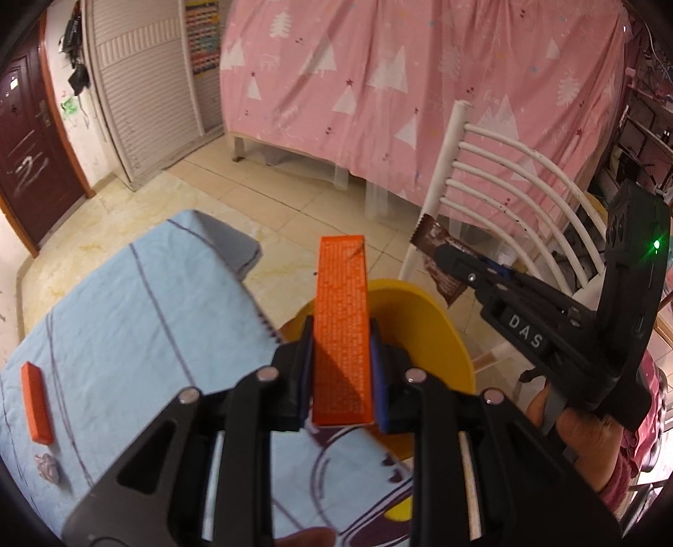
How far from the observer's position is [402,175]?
1.09 meters

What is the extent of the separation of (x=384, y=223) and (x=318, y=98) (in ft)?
2.43

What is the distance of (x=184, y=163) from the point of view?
168.6 cm

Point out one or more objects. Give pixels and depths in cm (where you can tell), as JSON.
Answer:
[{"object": "tiled floor", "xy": [295, 202], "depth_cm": 142.1}, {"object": "pink cover", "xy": [421, 84], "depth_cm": 82.8}, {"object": "light blue cloth", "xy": [126, 320], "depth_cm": 17.5}, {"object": "yellow bin", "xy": [425, 320], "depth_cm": 35.5}, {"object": "crumpled scrap", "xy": [49, 467]}, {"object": "wrapper", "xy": [433, 248], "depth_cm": 18.9}]

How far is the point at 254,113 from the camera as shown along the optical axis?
4.225 feet

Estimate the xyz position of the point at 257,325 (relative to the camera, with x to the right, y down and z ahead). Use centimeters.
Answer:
(-6.4, 4.6, 18.8)

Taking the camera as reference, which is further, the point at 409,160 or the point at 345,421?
the point at 409,160

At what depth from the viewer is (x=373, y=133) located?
1.05 metres

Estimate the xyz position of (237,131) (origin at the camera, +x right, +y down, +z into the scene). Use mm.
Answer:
(-681, -883, 1449)

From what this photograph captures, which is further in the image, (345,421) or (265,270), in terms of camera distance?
(265,270)

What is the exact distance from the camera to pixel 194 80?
1.42 m

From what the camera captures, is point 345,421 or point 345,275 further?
point 345,275

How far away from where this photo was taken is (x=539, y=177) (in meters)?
0.78

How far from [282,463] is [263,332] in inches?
3.86

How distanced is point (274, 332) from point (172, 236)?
16.0cm

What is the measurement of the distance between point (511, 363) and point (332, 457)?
3.668 ft

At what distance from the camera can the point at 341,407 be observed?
8.8cm

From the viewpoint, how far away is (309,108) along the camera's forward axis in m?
1.14
